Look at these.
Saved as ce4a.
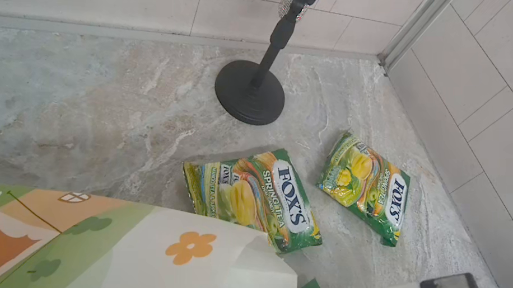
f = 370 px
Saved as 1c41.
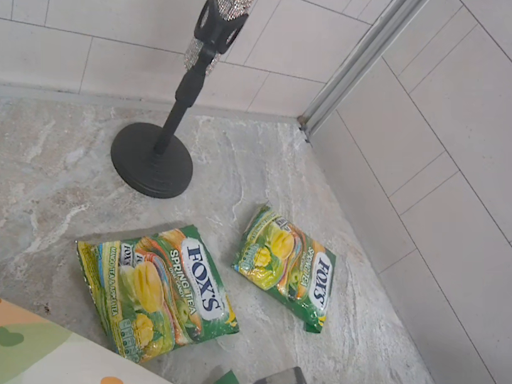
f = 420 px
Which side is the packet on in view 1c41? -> Left.
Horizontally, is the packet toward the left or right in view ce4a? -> Right.
